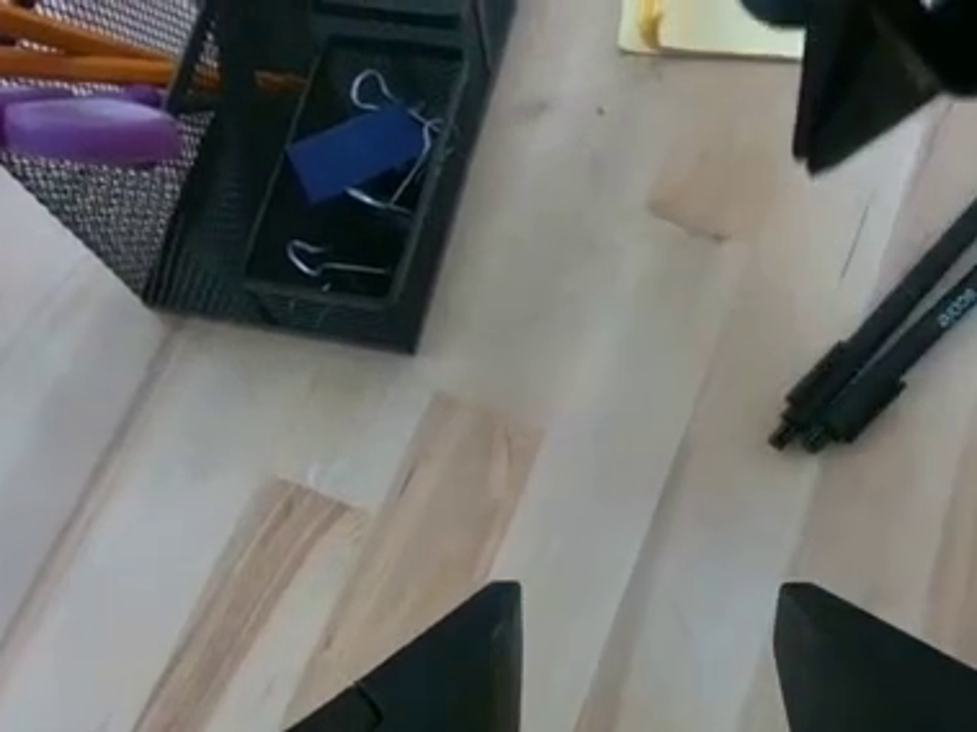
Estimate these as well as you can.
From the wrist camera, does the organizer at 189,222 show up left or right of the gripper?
left

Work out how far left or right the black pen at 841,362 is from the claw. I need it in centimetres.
8.1 centimeters right

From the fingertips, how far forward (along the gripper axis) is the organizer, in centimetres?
about 21.2 centimeters

